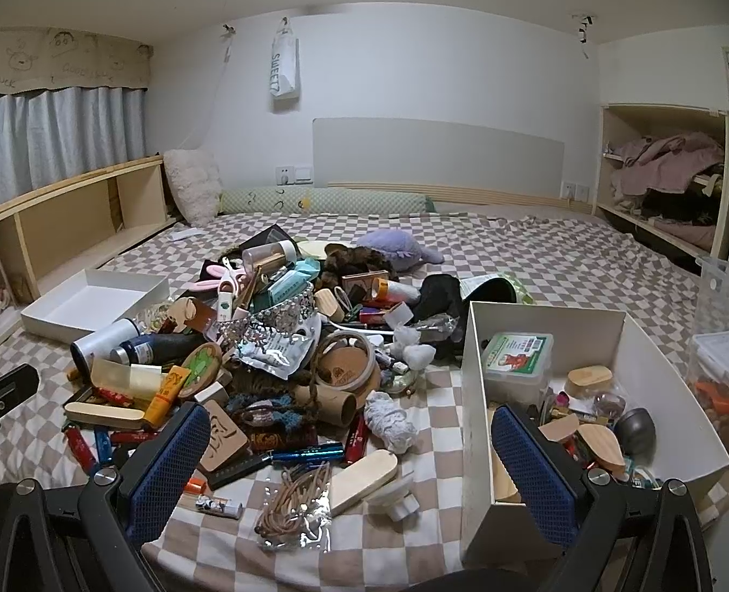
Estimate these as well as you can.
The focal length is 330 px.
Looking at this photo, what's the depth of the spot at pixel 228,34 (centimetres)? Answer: Approx. 107.5 cm.
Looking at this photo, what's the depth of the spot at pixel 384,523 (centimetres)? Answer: Approx. 26.2 cm.
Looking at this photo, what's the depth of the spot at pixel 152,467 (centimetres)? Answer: Approx. 6.8 cm.
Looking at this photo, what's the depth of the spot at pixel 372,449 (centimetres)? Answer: Approx. 35.0 cm.
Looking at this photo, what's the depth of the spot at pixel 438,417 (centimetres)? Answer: Approx. 39.4 cm.
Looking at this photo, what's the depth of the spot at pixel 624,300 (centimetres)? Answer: Approx. 66.1 cm.
